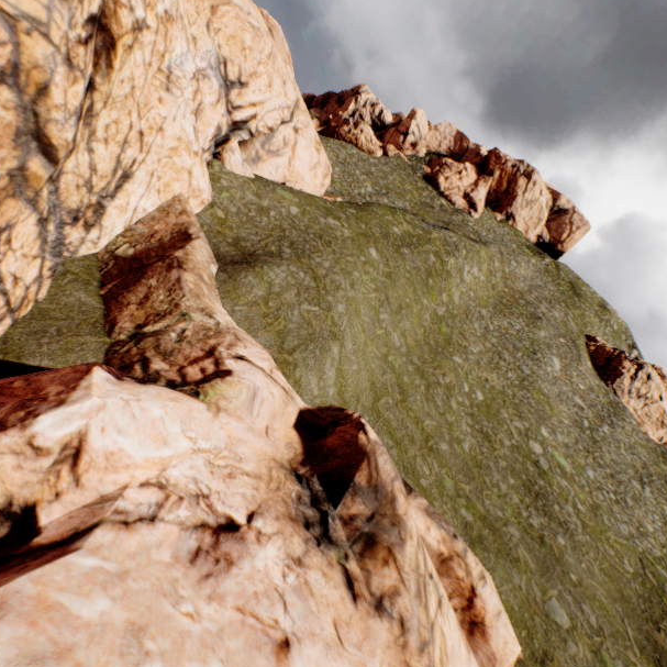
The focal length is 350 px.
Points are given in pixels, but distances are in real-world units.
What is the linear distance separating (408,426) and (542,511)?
1065 centimetres

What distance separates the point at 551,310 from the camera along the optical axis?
54.4 metres

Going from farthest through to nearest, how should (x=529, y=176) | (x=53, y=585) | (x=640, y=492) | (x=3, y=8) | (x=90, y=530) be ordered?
(x=529, y=176)
(x=640, y=492)
(x=3, y=8)
(x=90, y=530)
(x=53, y=585)

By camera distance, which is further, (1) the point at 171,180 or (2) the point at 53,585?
(1) the point at 171,180

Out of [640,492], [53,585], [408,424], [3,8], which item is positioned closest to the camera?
[53,585]

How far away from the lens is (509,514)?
2077 centimetres

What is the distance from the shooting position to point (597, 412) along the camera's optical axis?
39.9 meters

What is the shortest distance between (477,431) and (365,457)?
51.6ft

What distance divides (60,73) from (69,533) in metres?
11.0

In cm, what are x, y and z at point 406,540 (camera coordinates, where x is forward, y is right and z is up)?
(1168, 242, -691)

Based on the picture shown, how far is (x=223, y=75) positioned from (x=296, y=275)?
12610 mm

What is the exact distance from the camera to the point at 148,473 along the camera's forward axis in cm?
807

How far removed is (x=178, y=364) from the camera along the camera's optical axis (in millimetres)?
12154

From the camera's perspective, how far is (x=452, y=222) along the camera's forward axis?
58.1m

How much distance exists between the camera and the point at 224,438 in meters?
10.9

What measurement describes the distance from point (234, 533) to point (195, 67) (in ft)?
72.2

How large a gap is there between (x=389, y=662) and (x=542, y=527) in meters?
17.4

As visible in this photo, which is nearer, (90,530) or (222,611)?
(90,530)

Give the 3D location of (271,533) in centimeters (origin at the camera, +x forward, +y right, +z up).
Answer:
(929, -165, -536)

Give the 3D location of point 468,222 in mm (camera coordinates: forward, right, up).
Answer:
(62102, 23507, 19295)

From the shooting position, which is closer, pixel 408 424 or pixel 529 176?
pixel 408 424

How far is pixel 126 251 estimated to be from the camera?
15.9 metres

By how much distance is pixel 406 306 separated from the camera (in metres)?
28.7
